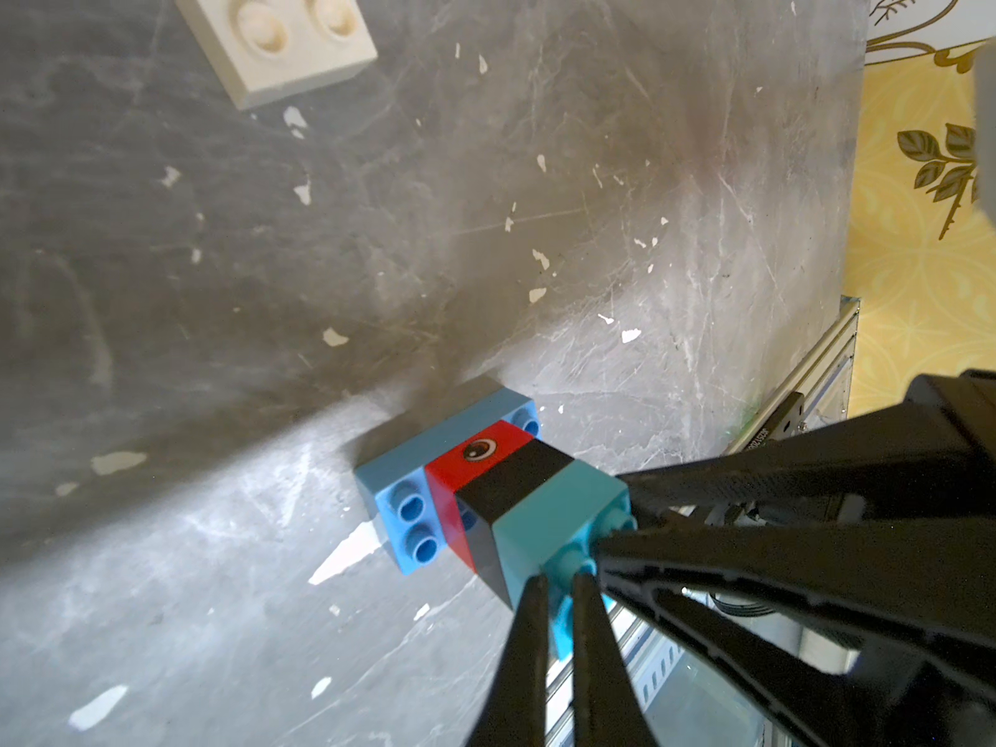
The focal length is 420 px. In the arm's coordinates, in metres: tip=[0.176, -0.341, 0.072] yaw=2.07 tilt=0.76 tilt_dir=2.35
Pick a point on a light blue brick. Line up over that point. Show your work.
Light blue brick: at (392, 478)
Spot straight below the gripper: (495, 547)
Gap right in the picture ≈ -0.011 m
Gap up in the picture ≈ 0.007 m
Picture right, in the arm's axes = (cos(yaw), sin(yaw)) = (cos(2.07), sin(2.07)) = (-0.479, 0.878)
Picture up, in the arm's axes = (-sin(yaw), cos(yaw)) = (-0.878, -0.479)
Move = gap right × picture right + gap up × picture up = -0.011 × (-0.479, 0.878) + 0.007 × (-0.878, -0.479) = (-0.001, -0.013) m
New position = tip + move = (0.176, -0.341) + (-0.001, -0.013) = (0.175, -0.354) m
Length of the move = √((-0.001)² + (-0.013)²) = 0.013 m
Already lined up (within 0.02 m)? 0.013 < 0.02, so yes
